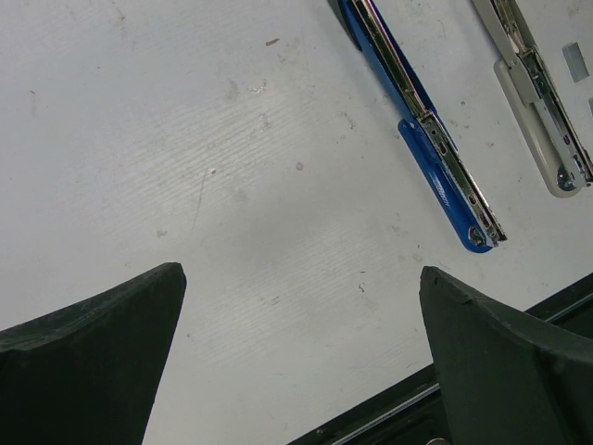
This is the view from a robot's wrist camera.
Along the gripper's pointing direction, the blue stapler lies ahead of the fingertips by 208 millimetres.
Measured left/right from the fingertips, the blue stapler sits 97 millimetres right.
